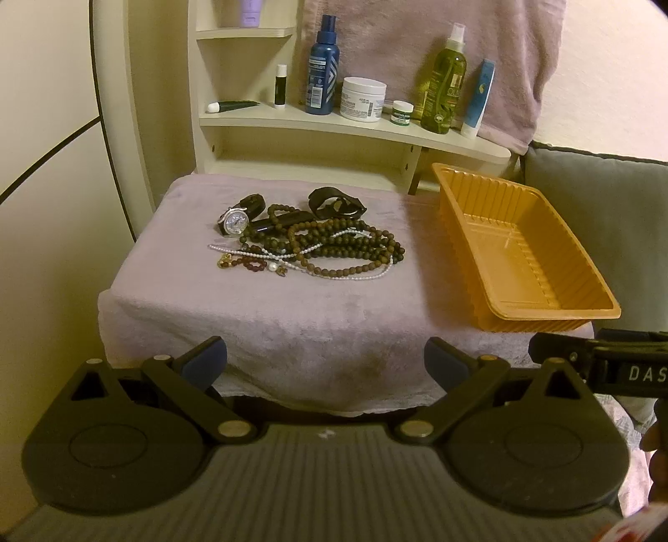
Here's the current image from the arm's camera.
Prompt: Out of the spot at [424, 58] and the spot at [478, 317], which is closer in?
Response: the spot at [478, 317]

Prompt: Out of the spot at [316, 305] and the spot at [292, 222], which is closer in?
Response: the spot at [316, 305]

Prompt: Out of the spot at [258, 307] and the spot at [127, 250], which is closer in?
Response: the spot at [258, 307]

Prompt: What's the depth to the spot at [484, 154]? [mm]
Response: 398 millimeters

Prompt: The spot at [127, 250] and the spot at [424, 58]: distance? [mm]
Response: 648 millimeters

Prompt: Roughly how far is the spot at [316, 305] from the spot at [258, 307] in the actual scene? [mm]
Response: 53 millimeters

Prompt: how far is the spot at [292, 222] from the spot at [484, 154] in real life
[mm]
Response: 299 millimeters

